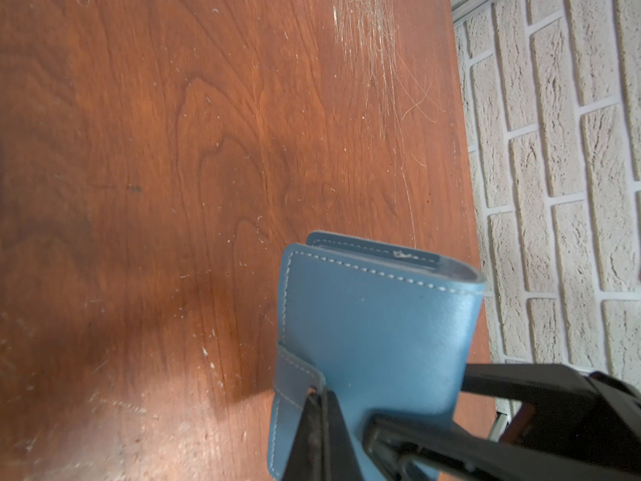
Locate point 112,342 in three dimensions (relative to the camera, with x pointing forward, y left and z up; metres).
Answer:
(0.111, 0.086, -0.040)

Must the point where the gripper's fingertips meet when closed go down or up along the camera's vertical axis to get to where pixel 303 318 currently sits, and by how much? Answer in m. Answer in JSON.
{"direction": "up", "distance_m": 0.026}

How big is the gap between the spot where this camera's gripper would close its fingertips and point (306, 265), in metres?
0.046

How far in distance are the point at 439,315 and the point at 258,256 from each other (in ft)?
0.365

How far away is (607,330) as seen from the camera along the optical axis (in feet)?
1.347

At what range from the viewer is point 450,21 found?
0.481 metres

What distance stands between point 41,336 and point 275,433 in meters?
0.096

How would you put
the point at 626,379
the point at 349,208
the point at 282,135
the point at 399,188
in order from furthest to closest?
the point at 626,379, the point at 399,188, the point at 349,208, the point at 282,135

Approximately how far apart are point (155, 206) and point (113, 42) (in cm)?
7.0

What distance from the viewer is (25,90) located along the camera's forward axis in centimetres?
10.3

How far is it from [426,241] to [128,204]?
0.301 metres

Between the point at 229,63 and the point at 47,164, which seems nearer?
the point at 47,164

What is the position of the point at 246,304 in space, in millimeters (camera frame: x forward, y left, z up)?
(155, 43, -35)

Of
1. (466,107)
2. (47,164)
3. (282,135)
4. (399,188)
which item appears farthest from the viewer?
(466,107)

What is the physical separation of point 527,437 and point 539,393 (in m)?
0.022

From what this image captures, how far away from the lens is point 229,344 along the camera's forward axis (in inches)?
5.74

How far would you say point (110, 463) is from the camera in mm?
106

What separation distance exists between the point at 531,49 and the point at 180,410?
0.650 m

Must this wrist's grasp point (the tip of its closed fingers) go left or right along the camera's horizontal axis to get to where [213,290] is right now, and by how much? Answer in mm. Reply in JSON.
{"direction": "left", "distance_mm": 56}

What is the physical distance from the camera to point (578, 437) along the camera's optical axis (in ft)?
0.338

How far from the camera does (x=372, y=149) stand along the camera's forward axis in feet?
0.877

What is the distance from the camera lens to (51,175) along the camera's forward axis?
0.105m

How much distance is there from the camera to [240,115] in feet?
0.546

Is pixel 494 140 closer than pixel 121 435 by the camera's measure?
No

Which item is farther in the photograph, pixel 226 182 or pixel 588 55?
pixel 588 55

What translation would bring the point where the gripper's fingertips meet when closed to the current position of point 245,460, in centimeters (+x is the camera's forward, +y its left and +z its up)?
(5.3, 4.0, -5.9)

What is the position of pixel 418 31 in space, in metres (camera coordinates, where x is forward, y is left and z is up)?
(0.379, -0.134, 0.266)
